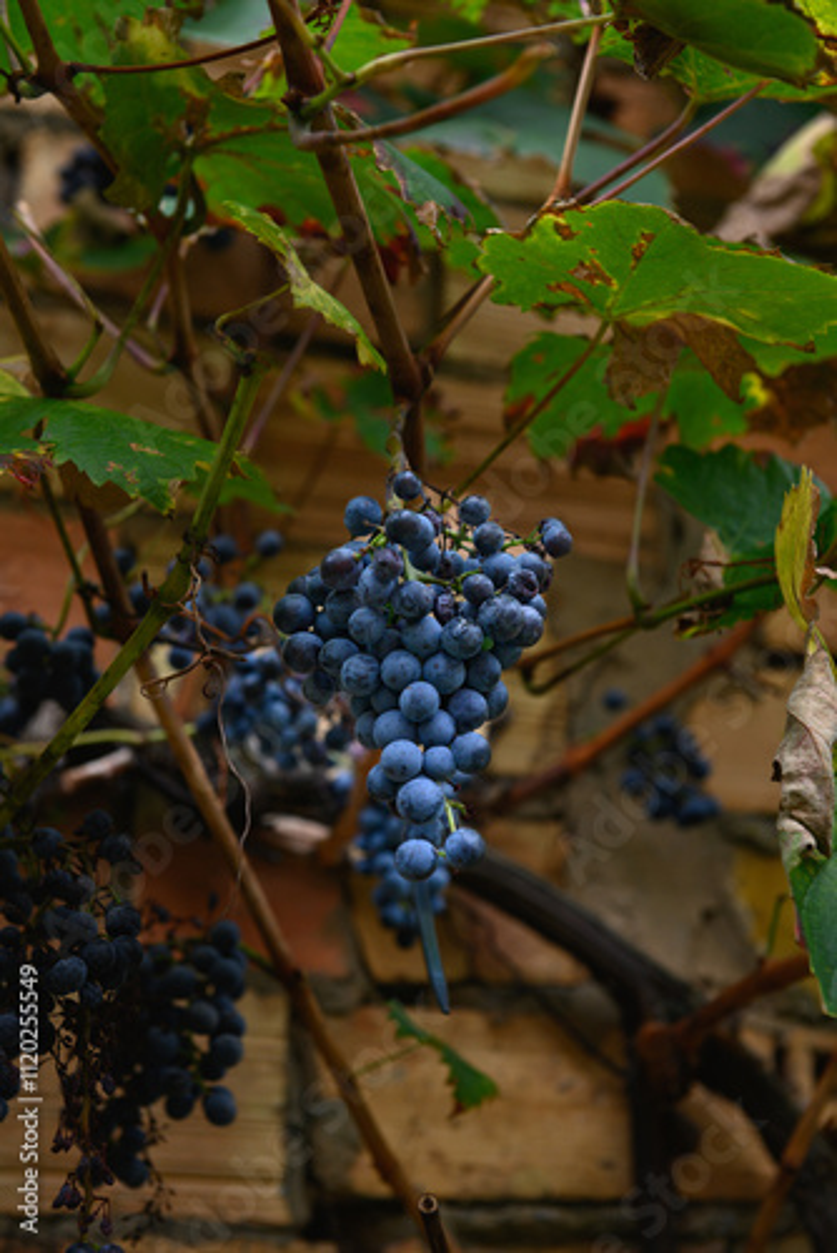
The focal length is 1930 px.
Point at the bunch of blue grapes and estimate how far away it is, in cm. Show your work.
Location: (419, 652)
Opposite edges: (424, 487), (424, 943)
Apparent span = 943 - 487 = 456 px
True span ≈ 15.9 cm
Depth = focal length * true span / apparent span = 1930 * 15.9 / 456 = 67.3 cm
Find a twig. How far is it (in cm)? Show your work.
Location: (449, 51)
Opposite edges: (306, 101), (610, 13)
Apparent span = sqrt((610 - 306)^2 + (101 - 13)^2) = 316 px
True span ≈ 10.5 cm
Depth = focal length * true span / apparent span = 1930 * 10.5 / 316 = 64.1 cm
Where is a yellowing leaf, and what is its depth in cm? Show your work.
Location: (798, 550)
Opposite edges: (798, 625), (803, 469)
Apparent span = sqrt((803 - 798)^2 + (625 - 469)^2) = 156 px
True span ≈ 5.8 cm
Depth = focal length * true span / apparent span = 1930 * 5.8 / 156 = 71.8 cm
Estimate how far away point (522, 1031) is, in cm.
107.8
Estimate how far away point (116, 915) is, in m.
0.76
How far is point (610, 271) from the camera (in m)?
0.76
